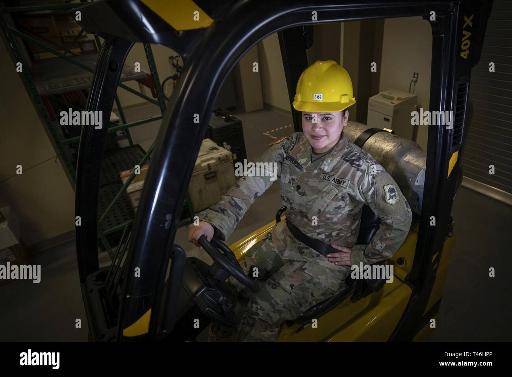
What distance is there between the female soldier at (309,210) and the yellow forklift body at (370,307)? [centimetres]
51.0 cm.
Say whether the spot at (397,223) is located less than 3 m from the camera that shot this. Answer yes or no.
Yes.
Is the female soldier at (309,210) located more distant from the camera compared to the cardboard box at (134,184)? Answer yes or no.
No.
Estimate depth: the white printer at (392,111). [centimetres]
332.1 cm.
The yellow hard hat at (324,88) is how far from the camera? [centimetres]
138.8 cm.
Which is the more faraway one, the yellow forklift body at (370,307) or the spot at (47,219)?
The spot at (47,219).
